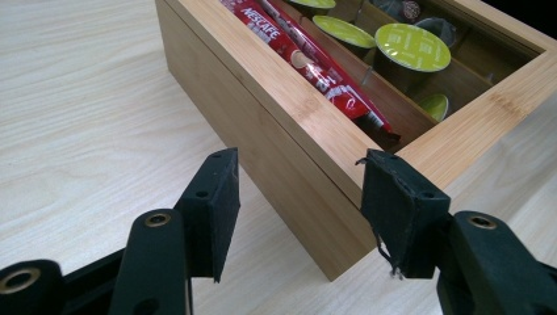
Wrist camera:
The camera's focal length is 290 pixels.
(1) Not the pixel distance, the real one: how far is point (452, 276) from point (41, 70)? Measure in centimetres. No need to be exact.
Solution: About 32 centimetres.
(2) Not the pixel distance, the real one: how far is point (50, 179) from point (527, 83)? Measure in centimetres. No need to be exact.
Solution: About 31 centimetres.
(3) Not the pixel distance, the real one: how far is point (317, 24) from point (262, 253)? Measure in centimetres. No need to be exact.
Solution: About 16 centimetres.
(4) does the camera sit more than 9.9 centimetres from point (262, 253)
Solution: Yep.
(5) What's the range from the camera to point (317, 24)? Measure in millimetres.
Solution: About 205 millimetres.
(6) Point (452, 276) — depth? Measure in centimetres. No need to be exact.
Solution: About 7 centimetres.
